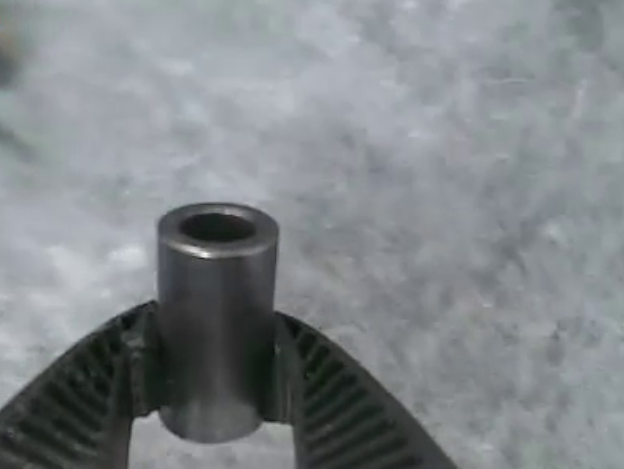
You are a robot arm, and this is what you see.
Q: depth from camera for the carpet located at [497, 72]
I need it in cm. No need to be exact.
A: 17 cm.
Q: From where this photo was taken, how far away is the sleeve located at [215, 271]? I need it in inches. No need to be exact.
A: 4 in.
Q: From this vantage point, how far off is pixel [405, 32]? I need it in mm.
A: 164 mm.
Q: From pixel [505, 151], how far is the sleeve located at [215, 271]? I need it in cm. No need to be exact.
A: 9 cm.
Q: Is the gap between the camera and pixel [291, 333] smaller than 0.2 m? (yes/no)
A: Yes.
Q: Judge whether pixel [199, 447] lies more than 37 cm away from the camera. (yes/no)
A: No.
